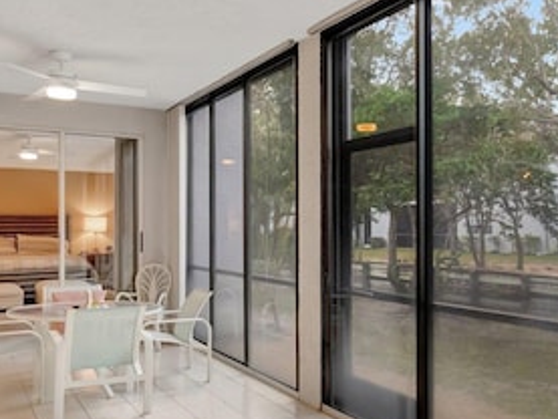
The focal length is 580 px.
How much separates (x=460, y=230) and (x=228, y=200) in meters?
3.35

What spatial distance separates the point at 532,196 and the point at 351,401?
2.08m

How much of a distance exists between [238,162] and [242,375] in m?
2.06

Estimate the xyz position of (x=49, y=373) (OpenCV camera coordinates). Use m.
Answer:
(-1.76, 1.28, 4.70)

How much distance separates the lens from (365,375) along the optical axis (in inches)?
154

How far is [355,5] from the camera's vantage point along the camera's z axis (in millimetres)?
3887

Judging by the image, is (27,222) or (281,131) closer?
(281,131)

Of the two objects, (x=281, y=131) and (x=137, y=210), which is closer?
(x=281, y=131)

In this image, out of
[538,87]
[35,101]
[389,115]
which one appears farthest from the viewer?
[35,101]

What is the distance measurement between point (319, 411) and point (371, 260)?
1.26 m

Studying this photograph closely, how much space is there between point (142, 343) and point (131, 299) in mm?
1942

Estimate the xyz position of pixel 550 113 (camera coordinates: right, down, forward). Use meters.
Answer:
(1.26, -0.44, 2.60)

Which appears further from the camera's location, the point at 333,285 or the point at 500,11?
the point at 333,285

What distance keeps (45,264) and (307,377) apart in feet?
15.1

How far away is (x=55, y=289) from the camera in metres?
5.61

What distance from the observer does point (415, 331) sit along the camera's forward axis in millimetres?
3390

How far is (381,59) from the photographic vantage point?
3.87m

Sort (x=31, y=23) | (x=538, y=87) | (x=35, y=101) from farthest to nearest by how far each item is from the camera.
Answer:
1. (x=35, y=101)
2. (x=31, y=23)
3. (x=538, y=87)

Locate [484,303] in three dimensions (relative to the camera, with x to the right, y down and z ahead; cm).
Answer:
(108, 49, 294)

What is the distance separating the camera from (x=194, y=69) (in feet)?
18.5

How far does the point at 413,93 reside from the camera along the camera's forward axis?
351 centimetres

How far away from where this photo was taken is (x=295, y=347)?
15.7ft

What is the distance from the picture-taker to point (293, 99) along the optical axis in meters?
4.97
